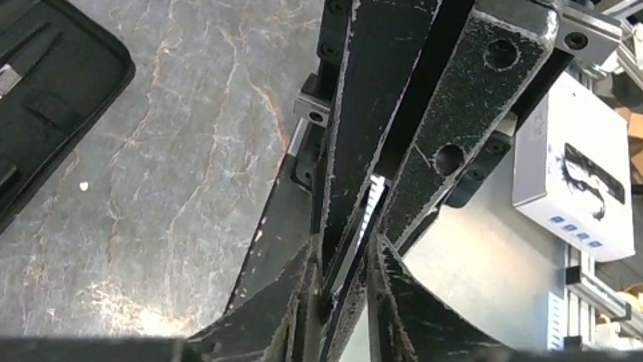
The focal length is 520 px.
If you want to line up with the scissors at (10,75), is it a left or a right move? left
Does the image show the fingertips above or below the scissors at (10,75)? below
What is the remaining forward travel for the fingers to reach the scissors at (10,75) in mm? 230 millimeters
